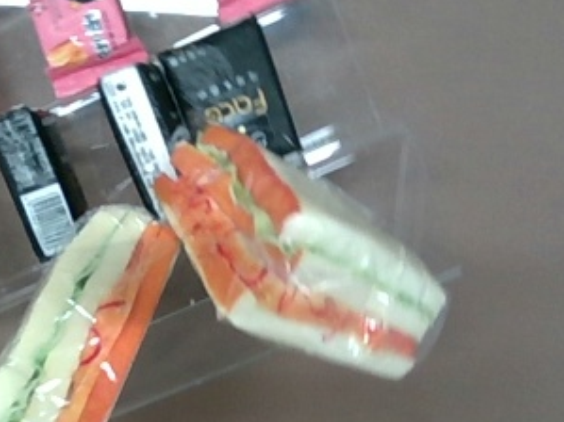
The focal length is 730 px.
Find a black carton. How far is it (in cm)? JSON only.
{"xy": [232, 83], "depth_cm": 36.0}
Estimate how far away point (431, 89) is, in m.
0.48
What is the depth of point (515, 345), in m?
0.51
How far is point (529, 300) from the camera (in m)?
0.51
